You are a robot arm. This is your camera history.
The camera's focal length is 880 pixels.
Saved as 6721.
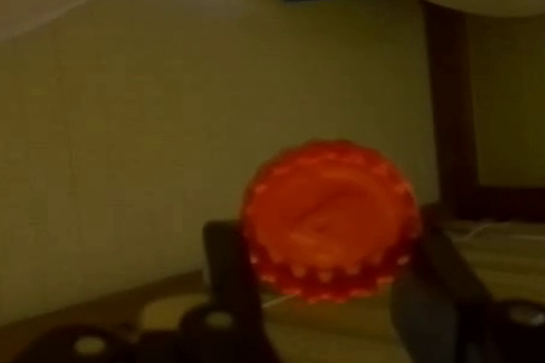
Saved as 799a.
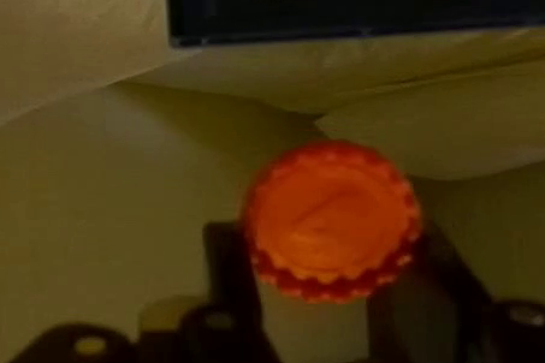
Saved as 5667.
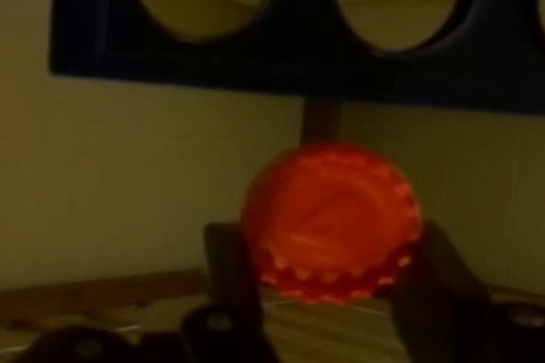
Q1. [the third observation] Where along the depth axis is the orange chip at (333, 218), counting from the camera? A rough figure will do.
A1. 160 millimeters.

